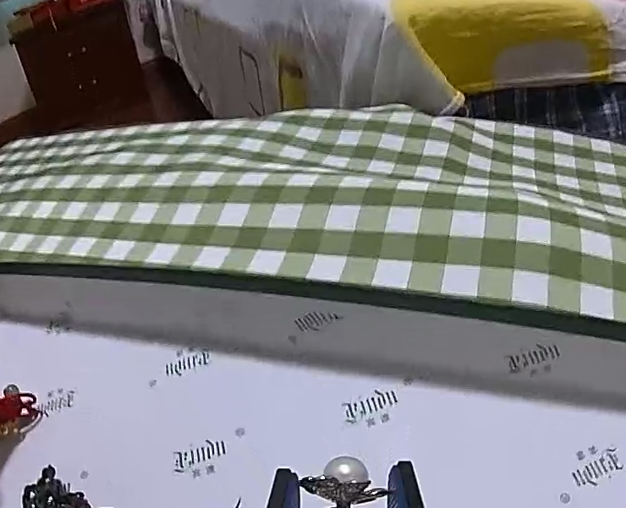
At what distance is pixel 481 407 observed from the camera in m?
0.16

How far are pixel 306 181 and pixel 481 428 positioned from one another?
6.31 inches

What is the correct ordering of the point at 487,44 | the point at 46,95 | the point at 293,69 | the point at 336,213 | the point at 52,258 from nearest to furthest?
the point at 336,213 → the point at 52,258 → the point at 487,44 → the point at 293,69 → the point at 46,95

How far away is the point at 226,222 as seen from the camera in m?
0.26

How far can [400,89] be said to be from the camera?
0.39m

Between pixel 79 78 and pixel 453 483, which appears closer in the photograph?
pixel 453 483

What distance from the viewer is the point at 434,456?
0.15 metres

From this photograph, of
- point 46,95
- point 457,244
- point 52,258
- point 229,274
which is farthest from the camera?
point 46,95

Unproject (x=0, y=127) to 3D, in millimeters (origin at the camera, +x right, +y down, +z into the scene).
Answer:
(-1467, -672, 2098)

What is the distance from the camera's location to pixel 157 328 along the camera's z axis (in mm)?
202

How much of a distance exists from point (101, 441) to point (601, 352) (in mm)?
174

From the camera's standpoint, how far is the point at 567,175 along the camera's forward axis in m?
0.31

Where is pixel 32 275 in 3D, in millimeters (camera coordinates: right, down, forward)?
(-126, 4, 210)

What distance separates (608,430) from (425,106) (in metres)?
0.29

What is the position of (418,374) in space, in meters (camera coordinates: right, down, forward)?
(0.036, 0.041, 0.171)

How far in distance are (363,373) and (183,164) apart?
19.9cm

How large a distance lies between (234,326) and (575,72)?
40.3 centimetres

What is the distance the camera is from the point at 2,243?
298 millimetres

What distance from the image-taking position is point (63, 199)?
1.040 feet

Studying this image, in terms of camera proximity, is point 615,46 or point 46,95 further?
point 46,95

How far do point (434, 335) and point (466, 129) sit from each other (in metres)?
0.22

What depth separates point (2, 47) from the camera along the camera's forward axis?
1905 millimetres
